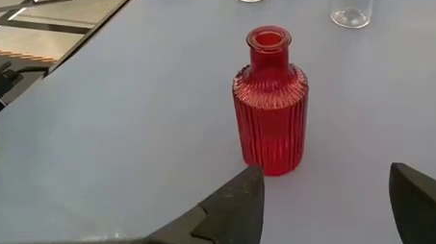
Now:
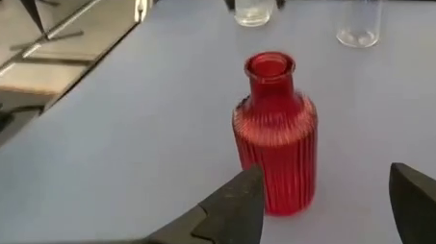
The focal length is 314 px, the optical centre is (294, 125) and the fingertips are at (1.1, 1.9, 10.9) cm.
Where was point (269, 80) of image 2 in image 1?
[268, 51]
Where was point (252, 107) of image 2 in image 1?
[251, 74]
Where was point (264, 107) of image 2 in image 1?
[261, 75]
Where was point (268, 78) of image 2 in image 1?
[266, 49]
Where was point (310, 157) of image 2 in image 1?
[300, 120]
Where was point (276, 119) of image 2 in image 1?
[272, 86]
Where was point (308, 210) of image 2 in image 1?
[297, 171]
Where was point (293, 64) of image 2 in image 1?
[289, 38]
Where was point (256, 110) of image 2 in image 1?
[254, 78]
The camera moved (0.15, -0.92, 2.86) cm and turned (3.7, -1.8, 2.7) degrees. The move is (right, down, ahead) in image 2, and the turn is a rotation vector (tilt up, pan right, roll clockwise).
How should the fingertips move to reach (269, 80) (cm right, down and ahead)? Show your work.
Match in image 1: (268, 51)
Lens distortion: small
With the camera's turn undone = (268, 51) rotated by (-3.7, 1.8, -2.7) degrees = (275, 73)
Disparity in y = 73 - 80 = -7 px, too small to triangulate
Depth by eye ≈ 18.2 cm
Right of the camera = (x - centre x) * depth / focal length = (269 - 294) * 18.2 / 314 = -1.4 cm
Down from the camera = (y - centre y) * depth / focal length = (80 - 125) * 18.2 / 314 = -2.6 cm
Offset = (right, down, depth) - fingertips = (-1.4, -2.6, 18.2) - (1.1, 1.9, 10.9) = (-2.5, -4.5, 7.3) cm
Between the fingers? no
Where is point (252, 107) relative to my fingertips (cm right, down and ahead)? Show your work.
Match in image 1: (251, 74)
Lens distortion: small
With the camera's turn undone = (251, 74) rotated by (-3.7, 1.8, -2.7) degrees = (259, 97)
Disparity in y = 97 - 107 = -10 px
Pixels from centre = 97 - 125 = -28 px
Depth = (focal length * move down - pixels from centre * move ahead) / disparity = (314 * (-0.92) - (-28) * 2.86) / (-10) = (-288.88 - (-80.08)) / (-10) = -208.8 / (-10) = 20.9 cm
Right of the camera = (x - centre x) * depth / focal length = (252 - 294) * 20.9 / 314 = -2.8 cm
Down from the camera = (y - centre y) * depth / focal length = (107 - 125) * 20.9 / 314 = -1.2 cm
Offset = (right, down, depth) - fingertips = (-2.8, -1.2, 20.9) - (1.1, 1.9, 10.9) = (-3.9, -3.1, 10.0) cm
Between the fingers? no
